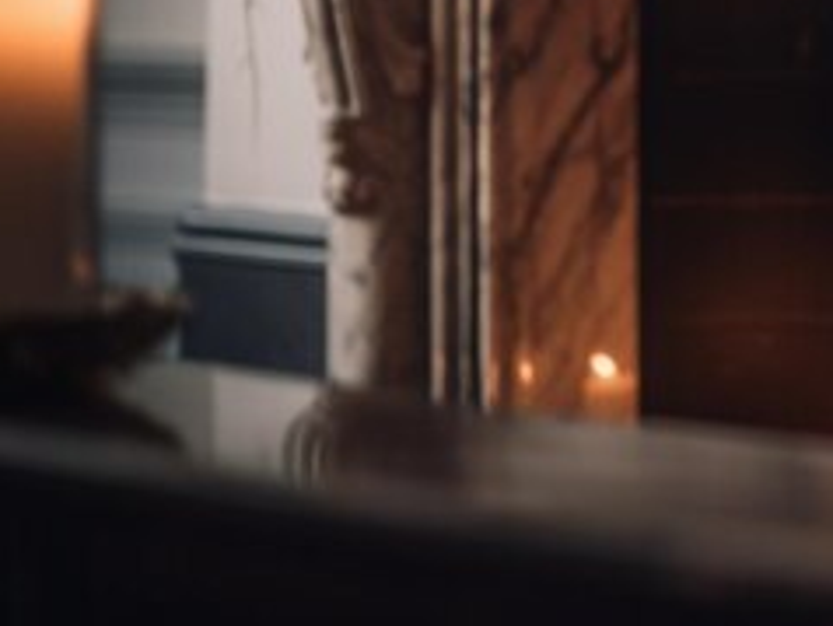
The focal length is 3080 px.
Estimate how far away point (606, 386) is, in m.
3.836
